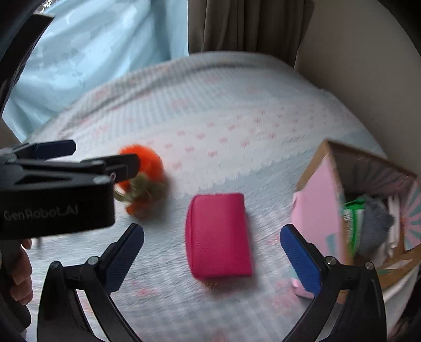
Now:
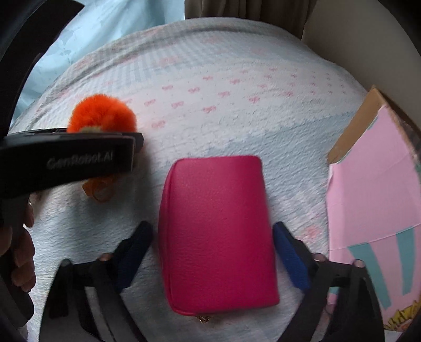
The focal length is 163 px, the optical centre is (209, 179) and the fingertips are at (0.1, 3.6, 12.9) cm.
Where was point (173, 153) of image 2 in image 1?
[189, 187]
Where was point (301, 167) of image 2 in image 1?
[274, 195]
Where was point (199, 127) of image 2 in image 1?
[206, 168]
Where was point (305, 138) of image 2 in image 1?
[280, 173]
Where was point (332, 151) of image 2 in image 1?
[299, 182]
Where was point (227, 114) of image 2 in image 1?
[225, 158]
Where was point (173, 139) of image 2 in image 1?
[188, 177]
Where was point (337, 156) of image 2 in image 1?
[301, 186]
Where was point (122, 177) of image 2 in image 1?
[154, 203]
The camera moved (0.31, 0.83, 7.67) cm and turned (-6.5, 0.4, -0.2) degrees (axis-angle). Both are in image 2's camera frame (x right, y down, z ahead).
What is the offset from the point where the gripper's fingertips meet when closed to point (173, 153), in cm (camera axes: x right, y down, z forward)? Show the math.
Match in image 1: (189, 187)
Lens distortion: small
Corrected for the turn = (189, 187) rotated by (6.5, -0.4, 0.2) degrees = (188, 168)
Disparity in x = 188 - 173 = 15 px
Pixels from centre = 188 - 209 = -21 px
Depth = (focal length * move right - pixels from centre * move ahead) / disparity = (163 * 0.31 - (-21) * 7.67) / 15 = (50.53 - (-161.07)) / 15 = 211.6 / 15 = 14.1 cm
Right of the camera = (x - centre x) * depth / focal length = (173 - 209) * 14.1 / 163 = -3.1 cm
Down from the camera = (y - centre y) * depth / focal length = (153 - 179) * 14.1 / 163 = -2.2 cm
Offset = (right, down, depth) - fingertips = (-3.1, -2.2, 14.1) - (0.1, 3.6, 12.9) = (-3.2, -5.8, 1.2) cm
Would the fingertips close on that exact spot? no
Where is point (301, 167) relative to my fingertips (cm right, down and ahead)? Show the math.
Match in image 1: (274, 195)
Lens distortion: too large to triangulate
Depth ≈ 12.6 cm
Right of the camera ≈ 8.0 cm
Down from the camera ≈ -1.0 cm
Offset = (right, down, depth) - fingertips = (8.0, -1.0, 12.6) - (0.1, 3.6, 12.9) = (7.9, -4.6, -0.3) cm
Would the fingertips close on that exact spot? no
